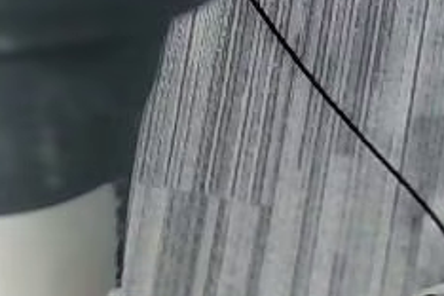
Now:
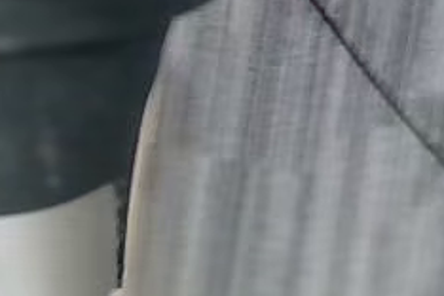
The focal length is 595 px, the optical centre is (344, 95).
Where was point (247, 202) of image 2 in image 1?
[205, 233]
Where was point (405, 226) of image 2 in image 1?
[364, 257]
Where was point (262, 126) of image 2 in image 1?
[221, 155]
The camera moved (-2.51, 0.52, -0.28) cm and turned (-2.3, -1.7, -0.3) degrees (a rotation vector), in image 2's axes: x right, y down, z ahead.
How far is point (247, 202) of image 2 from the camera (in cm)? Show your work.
Match in image 1: (205, 233)
Lens distortion: small
Without the rotation = (205, 233) rotated by (2.3, 1.7, 0.3) degrees = (224, 207)
Parallax in x = 224 - 247 = -23 px
Pixels from centre = 224 - 344 = -120 px
Depth = (focal length * move right - pixels from centre * move ahead) / parallax = (595 * (-2.51) - (-120) * (-0.28)) / (-23) = (-1493.45 - 33.6) / (-23) = -1527.05 / (-23) = 66.4 cm
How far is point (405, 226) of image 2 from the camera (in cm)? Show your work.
Match in image 1: (364, 257)
Lens distortion: small
Without the rotation = (364, 257) rotated by (2.3, 1.7, 0.3) degrees = (381, 232)
Parallax in x = 381 - 405 = -24 px
Pixels from centre = 381 - 344 = 37 px
Depth = (focal length * move right - pixels from centre * move ahead) / parallax = (595 * (-2.51) - 37 * (-0.28)) / (-24) = (-1493.45 - (-10.36)) / (-24) = -1483.09 / (-24) = 61.8 cm
